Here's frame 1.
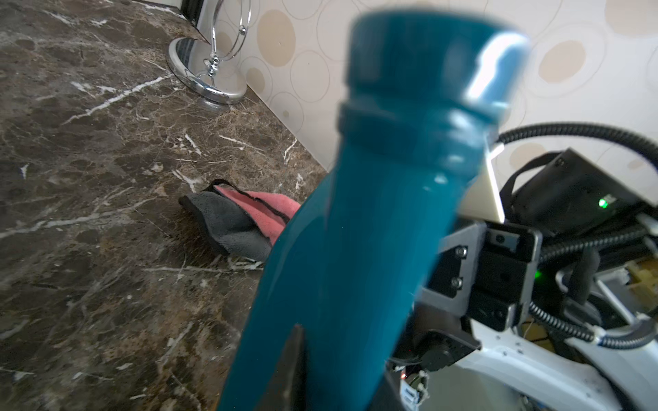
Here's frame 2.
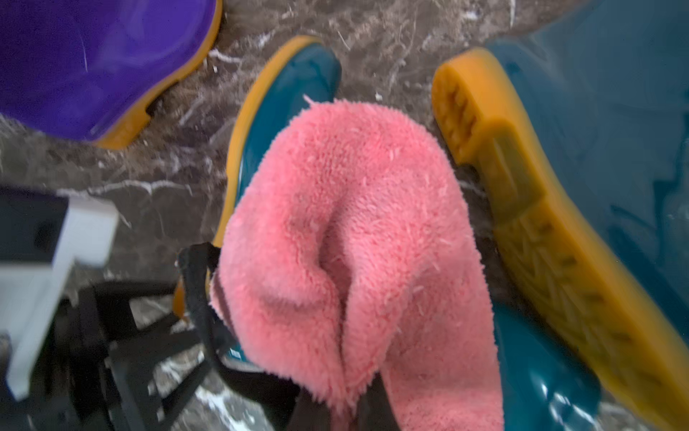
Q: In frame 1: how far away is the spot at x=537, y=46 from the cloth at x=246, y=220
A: roughly 548mm
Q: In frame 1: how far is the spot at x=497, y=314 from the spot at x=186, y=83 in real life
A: Somewhere around 529mm.
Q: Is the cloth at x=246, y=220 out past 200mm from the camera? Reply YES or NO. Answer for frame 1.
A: YES.
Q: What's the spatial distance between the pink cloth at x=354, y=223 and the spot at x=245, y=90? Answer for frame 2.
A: Approximately 268mm.
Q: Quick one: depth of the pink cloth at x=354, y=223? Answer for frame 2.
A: It's about 81mm away.
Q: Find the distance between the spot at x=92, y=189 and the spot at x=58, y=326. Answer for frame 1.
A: It comes to 131mm.
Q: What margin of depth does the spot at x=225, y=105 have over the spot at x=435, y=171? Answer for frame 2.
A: About 201mm further away.
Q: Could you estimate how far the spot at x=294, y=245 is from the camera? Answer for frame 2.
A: Approximately 75mm.
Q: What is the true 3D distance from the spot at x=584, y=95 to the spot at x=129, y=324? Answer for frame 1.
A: ~712mm
